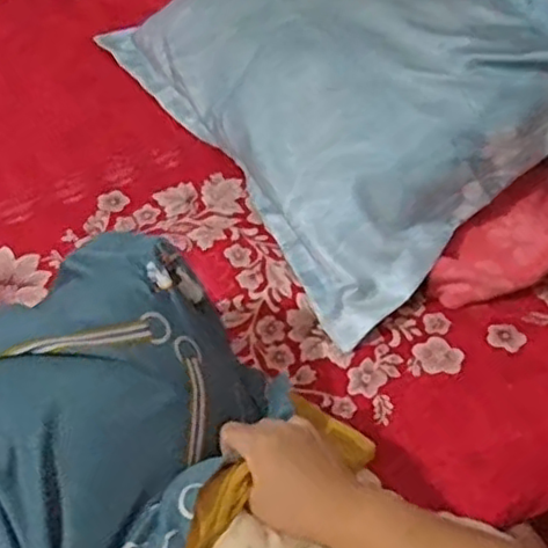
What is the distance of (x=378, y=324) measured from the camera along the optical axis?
0.844m

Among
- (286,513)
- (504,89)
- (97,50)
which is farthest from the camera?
(97,50)

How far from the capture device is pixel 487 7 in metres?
0.947

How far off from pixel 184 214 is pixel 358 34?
0.315 m

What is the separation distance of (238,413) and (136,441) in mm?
90

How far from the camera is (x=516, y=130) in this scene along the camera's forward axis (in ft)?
2.779

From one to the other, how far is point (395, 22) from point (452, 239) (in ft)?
0.903

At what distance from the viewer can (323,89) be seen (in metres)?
0.881

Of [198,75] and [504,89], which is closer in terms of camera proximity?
[504,89]

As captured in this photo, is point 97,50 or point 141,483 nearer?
point 141,483

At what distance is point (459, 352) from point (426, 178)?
0.666 feet

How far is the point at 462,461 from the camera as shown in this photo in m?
0.734

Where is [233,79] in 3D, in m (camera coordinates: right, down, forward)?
(-0.054, -0.261, 1.005)

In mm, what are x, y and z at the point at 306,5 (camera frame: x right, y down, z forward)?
(42, -346, 966)

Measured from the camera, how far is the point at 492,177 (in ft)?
2.837

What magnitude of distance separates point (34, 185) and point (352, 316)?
1.550 ft

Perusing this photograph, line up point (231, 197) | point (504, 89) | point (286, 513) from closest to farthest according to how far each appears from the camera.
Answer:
point (286, 513)
point (504, 89)
point (231, 197)

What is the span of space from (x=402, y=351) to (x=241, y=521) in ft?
1.166

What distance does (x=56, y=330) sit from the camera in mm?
591

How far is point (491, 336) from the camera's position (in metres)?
0.839

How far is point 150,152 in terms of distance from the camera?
3.445ft

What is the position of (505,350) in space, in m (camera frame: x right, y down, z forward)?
(0.257, 0.085, 0.826)
